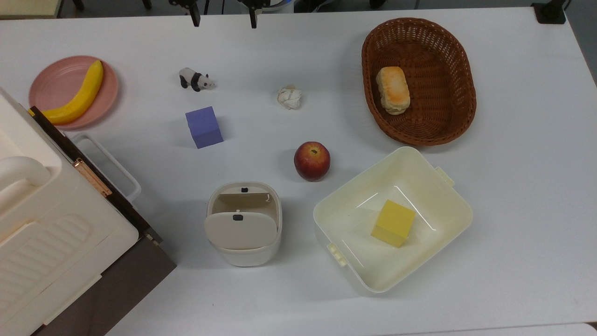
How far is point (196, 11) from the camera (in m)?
0.65
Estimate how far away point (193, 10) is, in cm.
63.7
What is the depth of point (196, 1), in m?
0.61
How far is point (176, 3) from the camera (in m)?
0.62
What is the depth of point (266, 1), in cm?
61.0
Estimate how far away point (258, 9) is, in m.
0.63
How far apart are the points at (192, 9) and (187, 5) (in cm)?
1.3
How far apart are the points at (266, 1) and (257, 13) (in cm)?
3.3
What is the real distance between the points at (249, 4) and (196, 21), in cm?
9.7
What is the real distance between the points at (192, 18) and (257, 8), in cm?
10.6
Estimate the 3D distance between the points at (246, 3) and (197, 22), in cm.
9.7
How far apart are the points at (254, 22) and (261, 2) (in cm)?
4.4
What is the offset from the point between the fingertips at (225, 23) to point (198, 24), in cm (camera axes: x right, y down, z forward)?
-4.4, 0.3, -0.3
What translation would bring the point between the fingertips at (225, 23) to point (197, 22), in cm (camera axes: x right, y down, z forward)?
-4.3, 0.2, -0.7
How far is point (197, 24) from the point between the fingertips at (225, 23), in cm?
4.4
